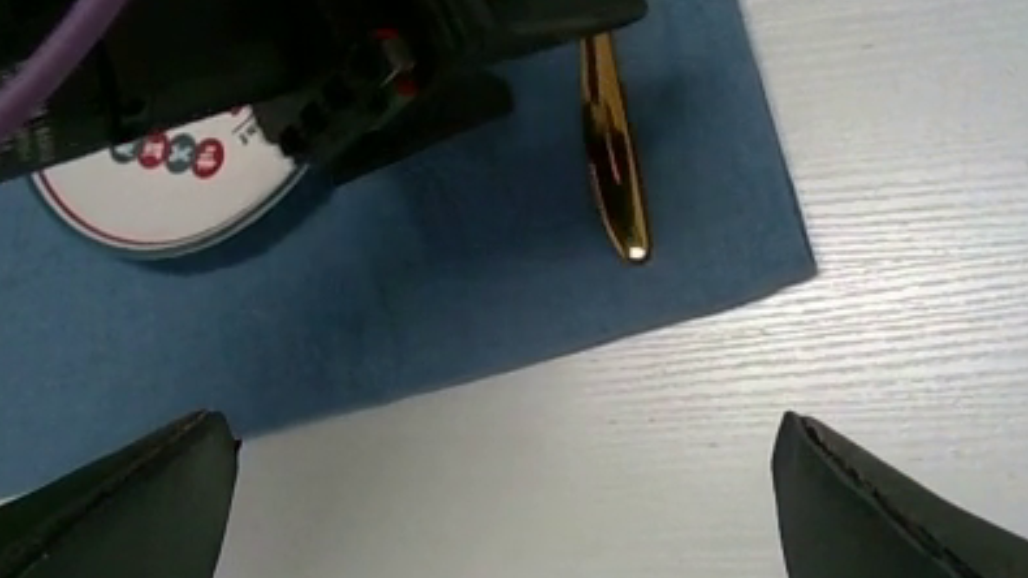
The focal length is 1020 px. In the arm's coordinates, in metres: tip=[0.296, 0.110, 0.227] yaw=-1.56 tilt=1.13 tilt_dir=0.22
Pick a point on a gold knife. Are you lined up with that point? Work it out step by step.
Gold knife: pixel (610, 147)
Spot straight below the gripper: (778, 493)
Offset right in the picture ≈ -0.056 m
Offset up in the picture ≈ 0.127 m
Picture right, in the arm's axes = (cos(yaw), sin(yaw)) = (cos(-1.56), sin(-1.56)) = (0.011, -1.000)
Picture up, in the arm's axes = (-sin(yaw), cos(yaw)) = (1.000, 0.011)
Move = offset right × picture right + offset up × picture up = -0.056 × (0.011, -1.000) + 0.127 × (1.000, 0.011) = (0.126, 0.057) m
Target = tip + move = (0.296, 0.110) + (0.126, 0.057) = (0.422, 0.167) m
Distance to move = √(0.126² + 0.057²) = 0.138 m
Lined up (within 0.02 m)? 0.138 ≥ 0.02, so no
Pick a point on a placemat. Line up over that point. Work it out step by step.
Placemat: pixel (32, 350)
Spot straight below the gripper: (778, 493)
Offset right in the picture ≈ -0.343 m
Offset up in the picture ≈ 0.067 m
Picture right, in the arm's axes = (cos(yaw), sin(yaw)) = (cos(-1.56), sin(-1.56)) = (0.011, -1.000)
Picture up, in the arm's axes = (-sin(yaw), cos(yaw)) = (1.000, 0.011)
Move = offset right × picture right + offset up × picture up = -0.343 × (0.011, -1.000) + 0.067 × (1.000, 0.011) = (0.063, 0.344) m
Target = tip + move = (0.296, 0.110) + (0.063, 0.344) = (0.359, 0.454) m
Distance to move = √(0.063² + 0.344²) = 0.350 m
Lined up to begin with (within 0.02 m)? 0.350 ≥ 0.02, so no
